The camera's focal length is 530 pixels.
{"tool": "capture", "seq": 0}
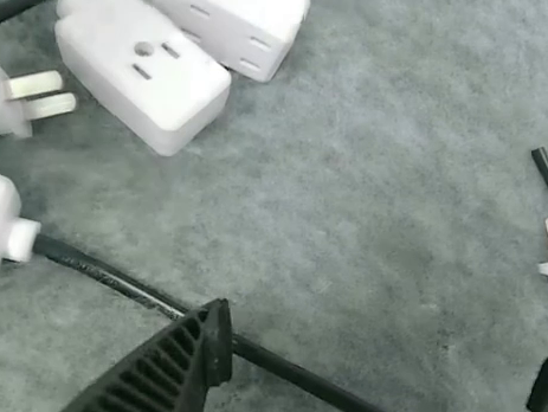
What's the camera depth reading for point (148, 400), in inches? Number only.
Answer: 3.6
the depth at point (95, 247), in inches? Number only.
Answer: 6.4
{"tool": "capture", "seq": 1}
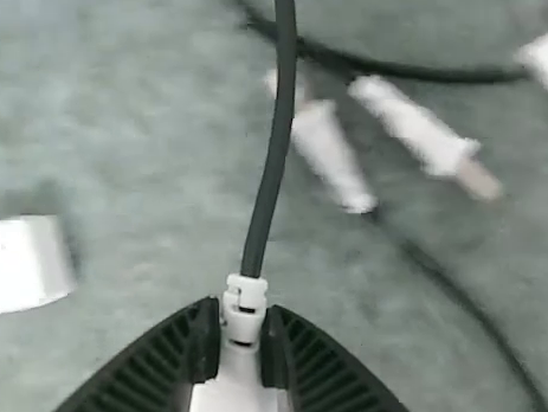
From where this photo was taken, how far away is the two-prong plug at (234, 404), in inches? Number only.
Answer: 5.1
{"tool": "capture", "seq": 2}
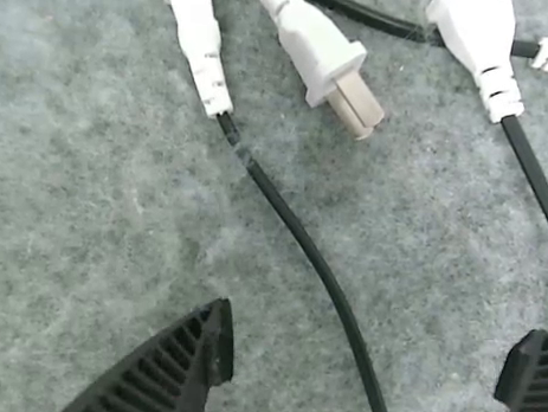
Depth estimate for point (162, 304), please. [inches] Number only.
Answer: 5.1
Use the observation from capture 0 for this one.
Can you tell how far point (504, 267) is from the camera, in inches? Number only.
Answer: 7.4
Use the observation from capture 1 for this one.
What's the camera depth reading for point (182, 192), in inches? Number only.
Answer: 7.4
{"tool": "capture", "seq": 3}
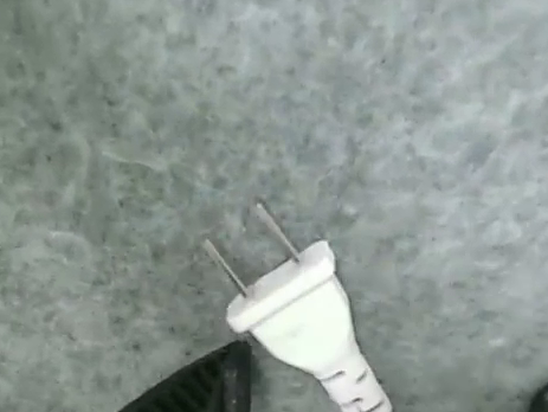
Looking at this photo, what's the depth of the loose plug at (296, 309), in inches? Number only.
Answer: 4.3
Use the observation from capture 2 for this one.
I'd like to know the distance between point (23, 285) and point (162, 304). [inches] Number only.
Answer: 1.3
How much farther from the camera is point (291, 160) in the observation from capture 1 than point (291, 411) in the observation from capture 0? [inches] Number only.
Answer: 1.1
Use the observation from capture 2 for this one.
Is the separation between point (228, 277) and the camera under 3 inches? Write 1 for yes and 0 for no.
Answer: 0
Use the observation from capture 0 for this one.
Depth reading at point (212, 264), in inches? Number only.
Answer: 6.6
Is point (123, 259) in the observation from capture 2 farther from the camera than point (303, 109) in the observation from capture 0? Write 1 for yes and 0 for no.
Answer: 0
